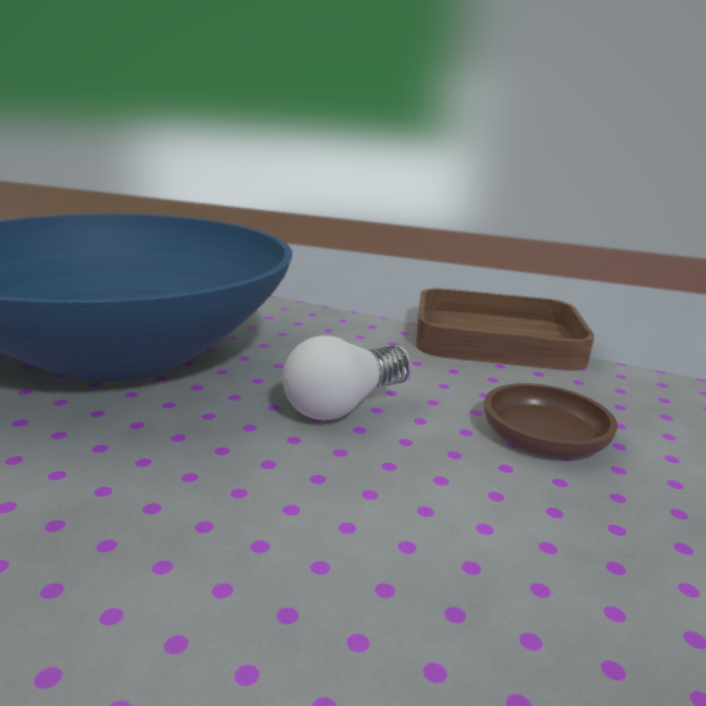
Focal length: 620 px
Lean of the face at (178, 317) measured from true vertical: 30 degrees
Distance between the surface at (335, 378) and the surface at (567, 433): 3.8 in
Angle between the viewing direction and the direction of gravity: 68 degrees
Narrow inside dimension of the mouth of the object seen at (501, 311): 2.7 in
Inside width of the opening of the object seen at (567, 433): 1.8 in
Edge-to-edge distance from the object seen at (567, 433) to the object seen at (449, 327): 1.8 in
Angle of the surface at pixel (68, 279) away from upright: 46 degrees
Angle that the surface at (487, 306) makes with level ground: 90 degrees
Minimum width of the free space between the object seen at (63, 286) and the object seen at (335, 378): 1.1 in
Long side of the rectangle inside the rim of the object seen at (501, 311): 3.4 in
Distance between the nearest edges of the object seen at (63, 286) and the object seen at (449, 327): 3.0 in
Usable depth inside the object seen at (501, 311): 0.5 in
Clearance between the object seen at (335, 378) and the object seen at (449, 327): 2.1 in
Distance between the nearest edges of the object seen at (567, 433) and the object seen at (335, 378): 1.3 in
